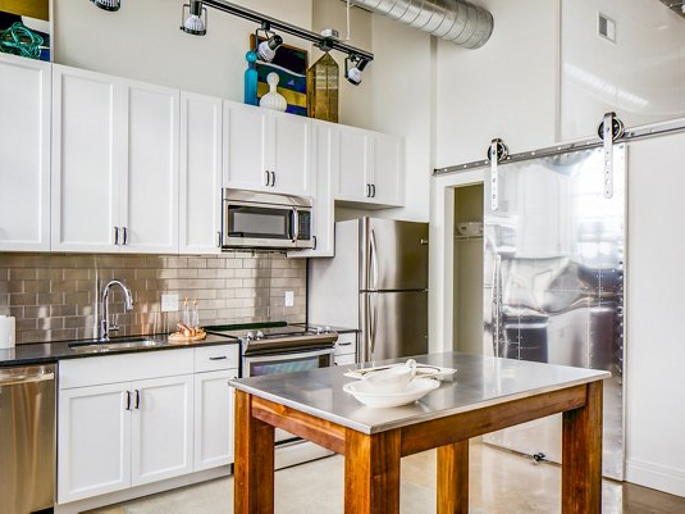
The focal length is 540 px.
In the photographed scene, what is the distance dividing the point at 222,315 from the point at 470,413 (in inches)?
108

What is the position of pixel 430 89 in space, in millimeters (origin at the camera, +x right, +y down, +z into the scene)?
(795, -1511, 4896)

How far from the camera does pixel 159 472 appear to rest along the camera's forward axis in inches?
131

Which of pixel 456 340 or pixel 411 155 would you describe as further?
pixel 456 340

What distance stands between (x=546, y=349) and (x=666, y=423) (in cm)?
88

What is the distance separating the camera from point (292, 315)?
4822mm

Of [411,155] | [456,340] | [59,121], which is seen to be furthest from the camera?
[456,340]

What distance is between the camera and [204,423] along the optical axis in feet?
11.6

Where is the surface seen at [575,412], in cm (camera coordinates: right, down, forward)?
(108, 72, 253)

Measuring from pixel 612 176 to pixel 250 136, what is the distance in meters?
2.57

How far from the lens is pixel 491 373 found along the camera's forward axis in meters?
2.47

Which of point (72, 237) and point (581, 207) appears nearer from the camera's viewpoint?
point (72, 237)

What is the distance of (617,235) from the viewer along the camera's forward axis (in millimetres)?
3689

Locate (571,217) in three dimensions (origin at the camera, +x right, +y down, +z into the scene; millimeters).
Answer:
(1656, -287, 3934)

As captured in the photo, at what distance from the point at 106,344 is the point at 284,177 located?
5.75 feet

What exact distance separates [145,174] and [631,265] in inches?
130

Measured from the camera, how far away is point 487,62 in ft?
14.9

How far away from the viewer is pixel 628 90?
393 cm

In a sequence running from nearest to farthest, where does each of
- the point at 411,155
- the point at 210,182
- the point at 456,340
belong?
1. the point at 210,182
2. the point at 411,155
3. the point at 456,340

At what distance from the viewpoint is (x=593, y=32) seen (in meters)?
4.09

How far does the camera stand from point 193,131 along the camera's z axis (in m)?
3.75

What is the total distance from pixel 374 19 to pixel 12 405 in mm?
4627

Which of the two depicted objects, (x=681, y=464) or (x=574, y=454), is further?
(x=681, y=464)
